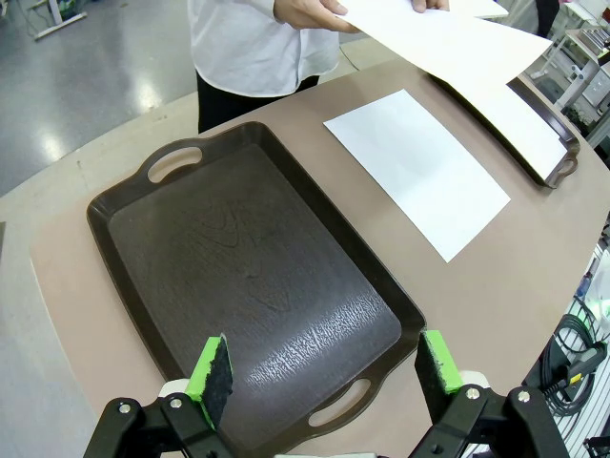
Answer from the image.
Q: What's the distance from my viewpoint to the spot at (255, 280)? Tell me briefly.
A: About 16.4 inches from the camera.
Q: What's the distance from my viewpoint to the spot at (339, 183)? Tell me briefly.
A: About 19.7 inches from the camera.
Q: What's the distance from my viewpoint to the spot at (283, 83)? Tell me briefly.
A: About 24.7 inches from the camera.
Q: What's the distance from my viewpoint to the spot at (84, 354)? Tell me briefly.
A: About 13.7 inches from the camera.
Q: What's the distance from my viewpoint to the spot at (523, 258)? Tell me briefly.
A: About 19.7 inches from the camera.
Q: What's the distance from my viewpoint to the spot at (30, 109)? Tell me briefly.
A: About 60.8 inches from the camera.
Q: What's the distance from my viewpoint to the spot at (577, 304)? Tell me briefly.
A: Estimated at 25.6 inches.
